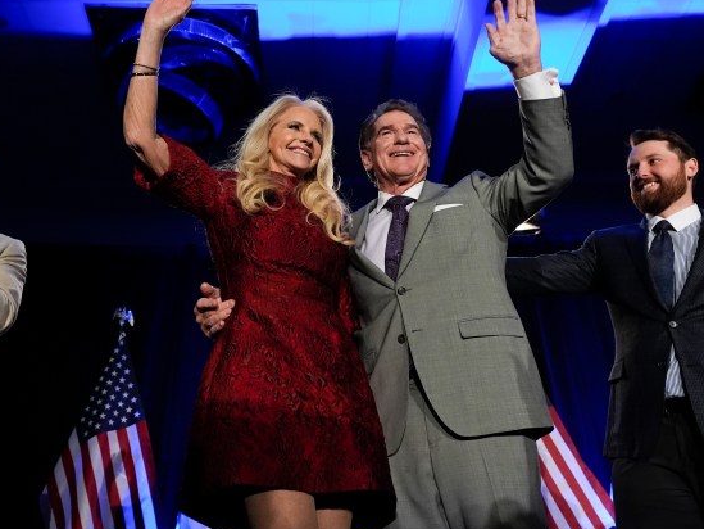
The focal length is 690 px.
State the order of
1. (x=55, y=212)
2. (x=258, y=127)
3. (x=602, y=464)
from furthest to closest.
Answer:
1. (x=55, y=212)
2. (x=602, y=464)
3. (x=258, y=127)

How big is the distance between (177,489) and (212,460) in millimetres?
3650

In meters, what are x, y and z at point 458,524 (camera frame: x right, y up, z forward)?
(0.22, -0.54, 1.46)

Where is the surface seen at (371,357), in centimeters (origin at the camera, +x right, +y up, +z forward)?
(4, -22, 165)

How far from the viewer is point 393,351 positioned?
1.61m

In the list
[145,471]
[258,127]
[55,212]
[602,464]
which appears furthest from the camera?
[55,212]

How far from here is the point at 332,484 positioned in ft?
4.20

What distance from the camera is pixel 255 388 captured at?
4.31ft

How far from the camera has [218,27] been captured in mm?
4281

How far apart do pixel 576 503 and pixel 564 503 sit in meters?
0.07

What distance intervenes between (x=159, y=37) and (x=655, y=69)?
4338 mm

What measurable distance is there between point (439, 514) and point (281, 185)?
81 centimetres

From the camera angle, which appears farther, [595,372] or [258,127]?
[595,372]

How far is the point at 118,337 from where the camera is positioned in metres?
5.06

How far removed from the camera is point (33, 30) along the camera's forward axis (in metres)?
4.39

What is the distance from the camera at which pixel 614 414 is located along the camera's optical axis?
2090mm

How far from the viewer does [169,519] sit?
4478mm

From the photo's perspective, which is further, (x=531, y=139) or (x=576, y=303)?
(x=576, y=303)

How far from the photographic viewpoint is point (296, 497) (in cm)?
124

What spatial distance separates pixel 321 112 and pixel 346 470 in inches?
38.8

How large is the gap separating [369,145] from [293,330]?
3.02 feet

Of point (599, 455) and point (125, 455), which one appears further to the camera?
point (599, 455)

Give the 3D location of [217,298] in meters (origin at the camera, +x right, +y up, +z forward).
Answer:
(-0.29, -0.07, 1.49)
